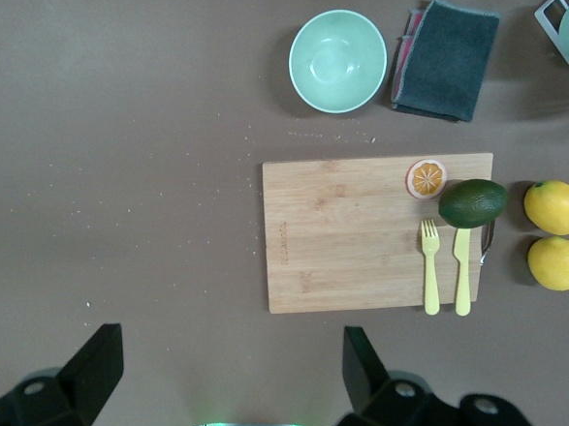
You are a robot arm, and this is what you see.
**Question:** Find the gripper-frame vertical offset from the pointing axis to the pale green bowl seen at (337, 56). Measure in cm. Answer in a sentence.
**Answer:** Aligning the fingers with the pale green bowl seen at (337, 56), as seen in the wrist camera, takes a vertical move of 20.8 centimeters up.

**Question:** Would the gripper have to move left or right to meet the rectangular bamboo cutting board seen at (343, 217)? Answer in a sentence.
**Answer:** With the gripper as reference, the rectangular bamboo cutting board seen at (343, 217) sits to the right.

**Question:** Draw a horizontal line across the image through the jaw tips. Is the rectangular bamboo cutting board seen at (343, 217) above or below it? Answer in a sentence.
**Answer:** The rectangular bamboo cutting board seen at (343, 217) appears above the jaw tips in the image.

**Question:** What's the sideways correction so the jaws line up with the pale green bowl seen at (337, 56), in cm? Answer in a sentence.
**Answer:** With respect to the gripper tips, the lateral displacement of the pale green bowl seen at (337, 56) is 11.5 centimeters to the right.

